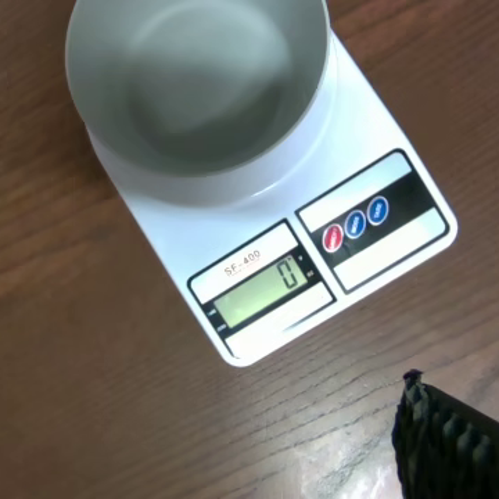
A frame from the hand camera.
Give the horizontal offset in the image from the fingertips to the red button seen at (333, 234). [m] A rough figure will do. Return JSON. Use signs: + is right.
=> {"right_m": 0.08}
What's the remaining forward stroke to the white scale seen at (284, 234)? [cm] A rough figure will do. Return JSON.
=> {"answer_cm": 16}
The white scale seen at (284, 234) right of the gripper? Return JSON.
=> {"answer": true}
